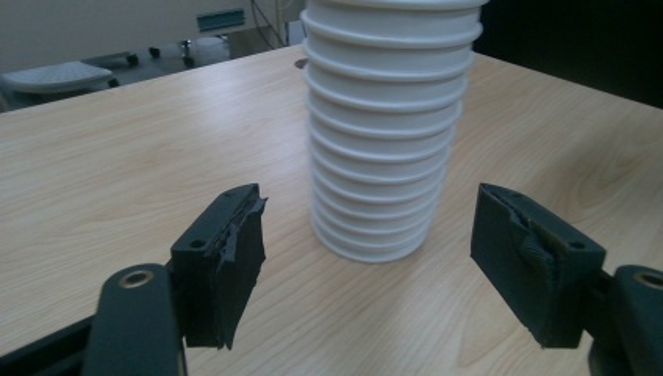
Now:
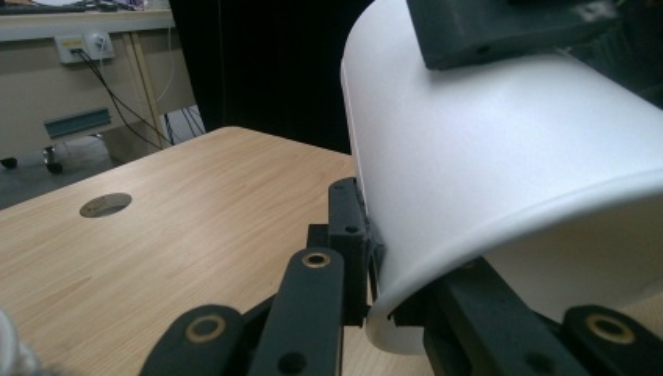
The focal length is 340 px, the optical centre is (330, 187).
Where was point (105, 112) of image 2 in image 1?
[241, 13]
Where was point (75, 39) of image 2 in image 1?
out of view
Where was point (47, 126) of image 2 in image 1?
[199, 19]
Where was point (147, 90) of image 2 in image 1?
out of view
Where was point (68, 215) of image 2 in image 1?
[284, 66]
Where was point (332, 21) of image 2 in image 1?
out of view
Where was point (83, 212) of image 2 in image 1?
[297, 65]
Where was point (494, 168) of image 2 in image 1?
out of view
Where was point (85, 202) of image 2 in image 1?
[294, 60]
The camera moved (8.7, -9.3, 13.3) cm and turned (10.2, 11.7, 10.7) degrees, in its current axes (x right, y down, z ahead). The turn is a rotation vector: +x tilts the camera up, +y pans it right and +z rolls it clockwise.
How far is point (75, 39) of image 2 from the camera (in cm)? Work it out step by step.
Same point in image 1: out of view, so can't triangulate
Depth by eye ≈ 116.3 cm
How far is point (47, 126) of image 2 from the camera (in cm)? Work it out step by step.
Same point in image 1: (199, 19)
Lens distortion: small
Without the rotation = (199, 19) rotated by (-10.2, -11.7, -10.7) degrees = (98, 109)
Disparity in x = 98 - 47 = 51 px
Pixels from centre = 98 - 330 = -232 px
Depth = (focal length × move right - pixels from centre × move ahead) / disparity = (340 × 8.7 - (-232) × 13.3) / 51 = (2958 - (-3085.6)) / 51 = 6043.6 / 51 = 118.5 cm
